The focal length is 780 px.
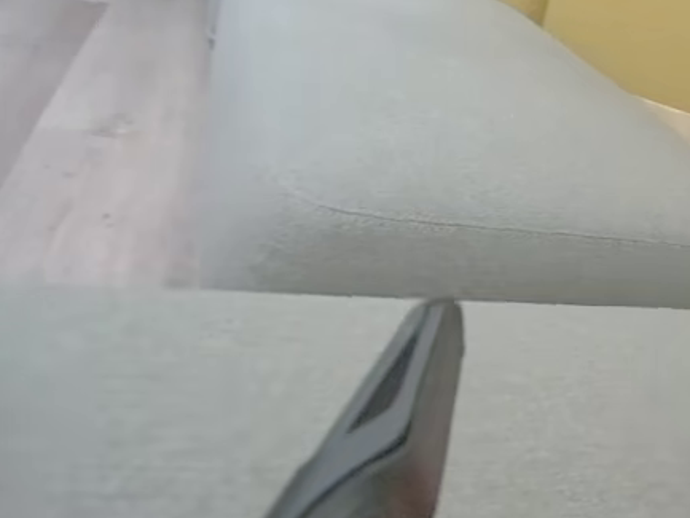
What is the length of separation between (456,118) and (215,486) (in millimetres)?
533

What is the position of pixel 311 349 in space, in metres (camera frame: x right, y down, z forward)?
(-0.013, 0.041, 0.374)

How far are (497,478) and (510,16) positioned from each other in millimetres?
1256

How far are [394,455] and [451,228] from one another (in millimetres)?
551

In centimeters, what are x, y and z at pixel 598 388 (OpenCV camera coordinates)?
(11.7, 6.2, 35.8)

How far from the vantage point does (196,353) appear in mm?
364

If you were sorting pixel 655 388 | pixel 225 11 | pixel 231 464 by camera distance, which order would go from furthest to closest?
pixel 225 11 > pixel 655 388 > pixel 231 464

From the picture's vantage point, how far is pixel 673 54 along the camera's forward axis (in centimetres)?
108.2

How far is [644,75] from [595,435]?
984 millimetres

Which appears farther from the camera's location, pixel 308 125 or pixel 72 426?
pixel 308 125

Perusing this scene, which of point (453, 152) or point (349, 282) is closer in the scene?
point (349, 282)

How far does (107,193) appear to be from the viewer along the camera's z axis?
52.08 inches

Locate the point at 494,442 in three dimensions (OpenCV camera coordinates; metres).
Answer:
(0.059, 0.075, 0.315)

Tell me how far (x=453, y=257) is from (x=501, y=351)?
0.245m

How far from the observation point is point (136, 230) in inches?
48.79

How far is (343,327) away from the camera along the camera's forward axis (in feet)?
1.303

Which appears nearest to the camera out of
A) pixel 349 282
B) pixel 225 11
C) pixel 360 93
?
pixel 349 282

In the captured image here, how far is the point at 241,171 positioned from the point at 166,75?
1.229 m

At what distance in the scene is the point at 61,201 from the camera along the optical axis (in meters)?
1.286

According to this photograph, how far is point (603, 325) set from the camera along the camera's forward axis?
421 mm

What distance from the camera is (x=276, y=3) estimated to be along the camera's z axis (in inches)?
44.19

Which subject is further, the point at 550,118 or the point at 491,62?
the point at 491,62

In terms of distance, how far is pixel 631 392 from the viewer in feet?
1.172
